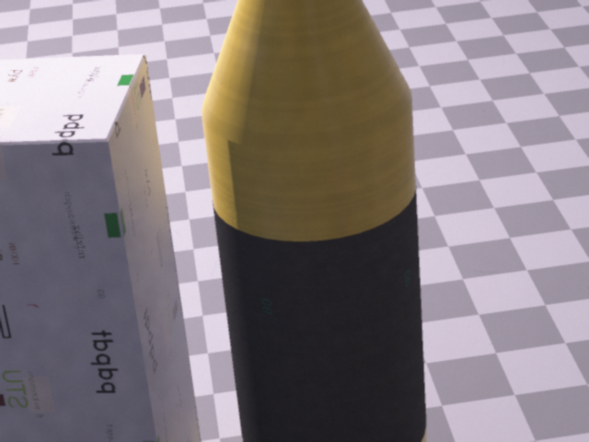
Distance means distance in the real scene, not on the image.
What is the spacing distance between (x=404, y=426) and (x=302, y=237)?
0.102 meters

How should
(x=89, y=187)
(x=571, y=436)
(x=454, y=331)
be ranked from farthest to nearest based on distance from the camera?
(x=454, y=331), (x=571, y=436), (x=89, y=187)

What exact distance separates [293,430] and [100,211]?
0.131 m

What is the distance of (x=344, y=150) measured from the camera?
1.593 feet

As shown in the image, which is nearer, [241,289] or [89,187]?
[89,187]

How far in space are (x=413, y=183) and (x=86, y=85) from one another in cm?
12.3

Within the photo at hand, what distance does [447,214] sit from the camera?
809 mm

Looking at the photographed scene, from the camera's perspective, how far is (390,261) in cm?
51.7

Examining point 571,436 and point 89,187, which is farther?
point 571,436

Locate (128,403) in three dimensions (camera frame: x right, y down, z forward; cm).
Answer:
(-5.8, 6.4, 50.4)

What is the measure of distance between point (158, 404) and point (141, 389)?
18 millimetres

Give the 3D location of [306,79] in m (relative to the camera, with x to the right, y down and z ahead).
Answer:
(0.004, -0.047, 0.480)

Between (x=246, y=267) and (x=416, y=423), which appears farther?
(x=416, y=423)

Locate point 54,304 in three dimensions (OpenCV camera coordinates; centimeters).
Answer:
(-8.1, 2.8, 48.6)

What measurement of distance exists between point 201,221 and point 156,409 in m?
0.319

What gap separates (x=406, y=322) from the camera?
21.12 inches

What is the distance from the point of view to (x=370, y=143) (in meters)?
0.489

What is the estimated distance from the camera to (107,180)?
45.9 cm

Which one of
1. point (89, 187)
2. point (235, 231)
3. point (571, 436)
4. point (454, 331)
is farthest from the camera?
point (454, 331)

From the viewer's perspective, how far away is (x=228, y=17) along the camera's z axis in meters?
1.095

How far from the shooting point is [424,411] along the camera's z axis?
57.4 centimetres

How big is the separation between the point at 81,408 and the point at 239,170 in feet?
0.333

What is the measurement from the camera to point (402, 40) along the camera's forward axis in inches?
40.53
